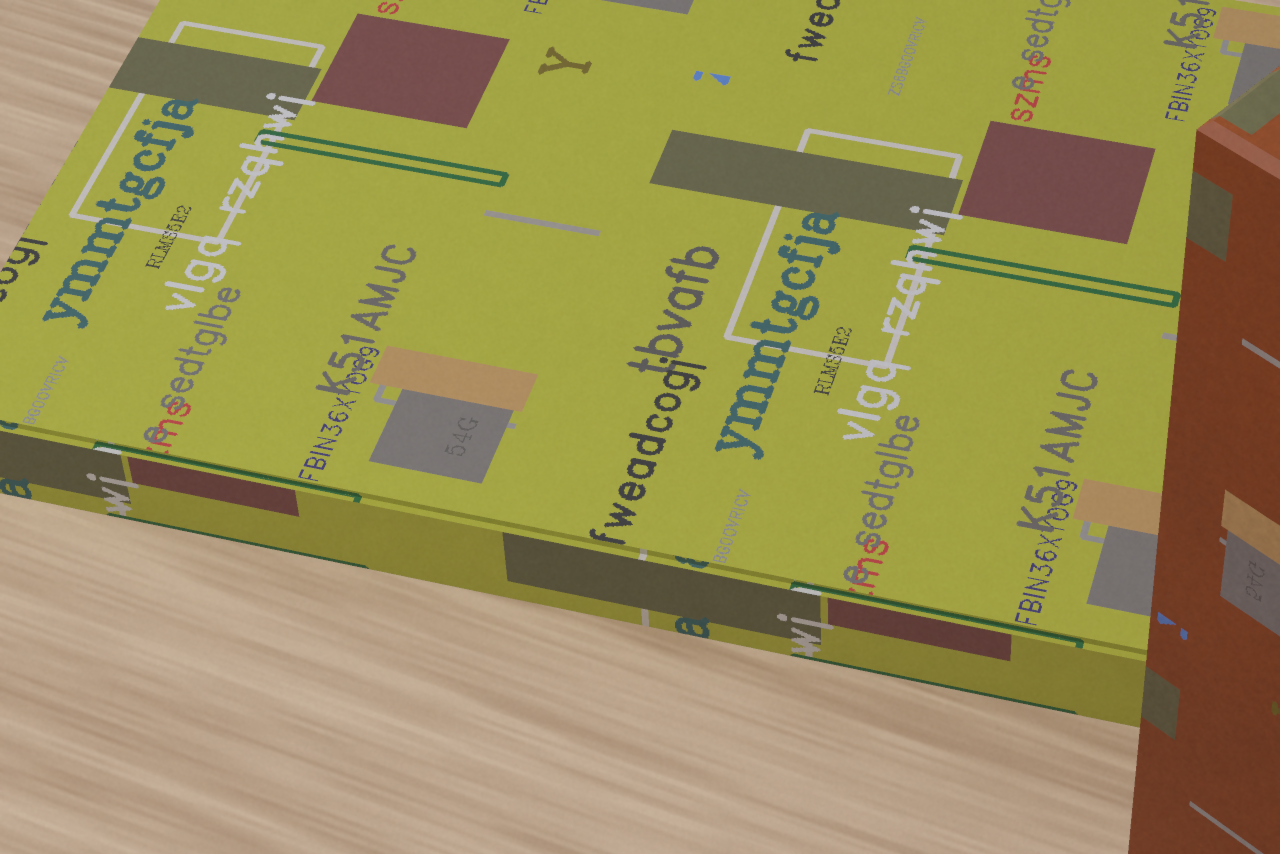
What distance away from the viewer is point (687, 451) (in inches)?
18.80

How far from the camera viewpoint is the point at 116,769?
464 millimetres

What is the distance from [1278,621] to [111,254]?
0.258 m

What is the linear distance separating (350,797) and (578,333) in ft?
0.242

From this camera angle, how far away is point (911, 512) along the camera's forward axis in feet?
1.538

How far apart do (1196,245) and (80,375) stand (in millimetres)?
255

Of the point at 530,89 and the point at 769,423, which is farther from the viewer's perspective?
the point at 530,89

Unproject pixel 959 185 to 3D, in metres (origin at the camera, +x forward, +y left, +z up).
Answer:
(0.509, -0.045, 0.034)

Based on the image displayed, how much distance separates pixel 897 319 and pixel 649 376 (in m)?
0.035

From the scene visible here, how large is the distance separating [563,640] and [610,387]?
3.5 cm

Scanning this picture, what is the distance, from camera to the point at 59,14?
1.852 ft

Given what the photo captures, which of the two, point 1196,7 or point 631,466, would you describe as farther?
point 1196,7

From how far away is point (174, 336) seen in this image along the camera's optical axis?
0.496 meters

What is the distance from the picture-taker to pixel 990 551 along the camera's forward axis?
0.464 metres

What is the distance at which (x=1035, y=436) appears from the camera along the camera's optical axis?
47.7 centimetres

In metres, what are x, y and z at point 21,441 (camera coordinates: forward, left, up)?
(0.487, 0.082, -0.002)

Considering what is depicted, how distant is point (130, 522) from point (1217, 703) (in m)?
0.228

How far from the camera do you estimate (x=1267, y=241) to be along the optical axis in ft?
0.847

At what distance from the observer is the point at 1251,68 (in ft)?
1.717

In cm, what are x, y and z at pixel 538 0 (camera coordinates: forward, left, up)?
(54.0, 1.5, 6.3)
